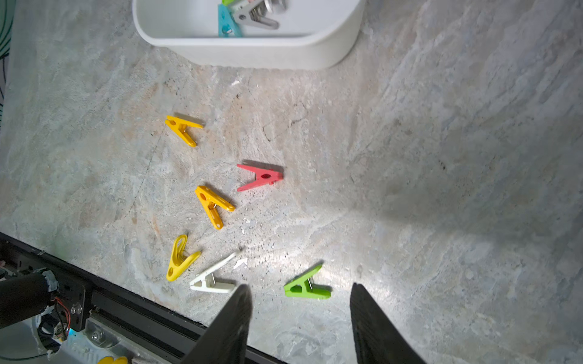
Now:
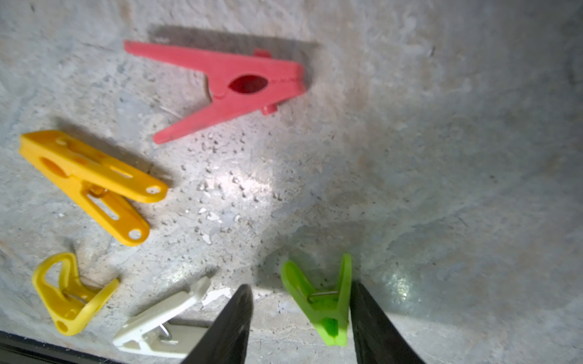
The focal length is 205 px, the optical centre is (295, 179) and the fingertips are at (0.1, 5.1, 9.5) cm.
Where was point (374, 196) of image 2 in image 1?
[303, 215]
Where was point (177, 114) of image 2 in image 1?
[244, 183]
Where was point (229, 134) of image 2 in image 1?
[259, 190]
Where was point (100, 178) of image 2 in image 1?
[216, 201]
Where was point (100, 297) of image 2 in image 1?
[188, 261]
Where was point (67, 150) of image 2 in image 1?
[208, 191]
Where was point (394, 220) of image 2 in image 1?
[311, 225]
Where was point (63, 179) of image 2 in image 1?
[204, 201]
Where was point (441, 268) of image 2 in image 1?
[330, 248]
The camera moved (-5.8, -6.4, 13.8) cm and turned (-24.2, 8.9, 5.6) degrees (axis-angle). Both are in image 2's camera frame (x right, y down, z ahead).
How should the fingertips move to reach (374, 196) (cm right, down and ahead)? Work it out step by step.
In image 1: (303, 215)
Lens distortion: small
Corrected for the turn = (303, 215) rotated by (24.2, -8.9, -5.6) degrees = (270, 128)
Parallax in x = 270 - 374 = -104 px
Pixels from centre = 270 - 295 = -25 px
Depth = (focal length * move right - pixels from centre * move ahead) / parallax = (205 * (-5.8) - (-25) * 13.8) / (-104) = (-1189 - (-345)) / (-104) = -844 / (-104) = 8.1 cm
Right of the camera = (x - centre x) * depth / focal length = (374 - 295) * 8.1 / 205 = 3.1 cm
Down from the camera = (y - centre y) * depth / focal length = (196 - 179) * 8.1 / 205 = 0.7 cm
Offset = (right, down, depth) - fingertips = (3.1, 0.7, 8.1) - (0.1, 5.1, 9.5) = (3.0, -4.4, -1.4) cm
Between the fingers? no
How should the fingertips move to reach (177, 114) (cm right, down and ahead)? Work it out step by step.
In image 1: (244, 183)
Lens distortion: small, but non-square pixels can throw off triangulation
Depth ~ 7.9 cm
Right of the camera = (x - centre x) * depth / focal length = (177 - 295) * 7.9 / 205 = -4.5 cm
Down from the camera = (y - centre y) * depth / focal length = (114 - 179) * 7.9 / 205 = -2.5 cm
Offset = (right, down, depth) - fingertips = (-4.5, -2.5, 7.9) - (0.1, 5.1, 9.5) = (-4.6, -7.6, -1.6) cm
Between the fingers? no
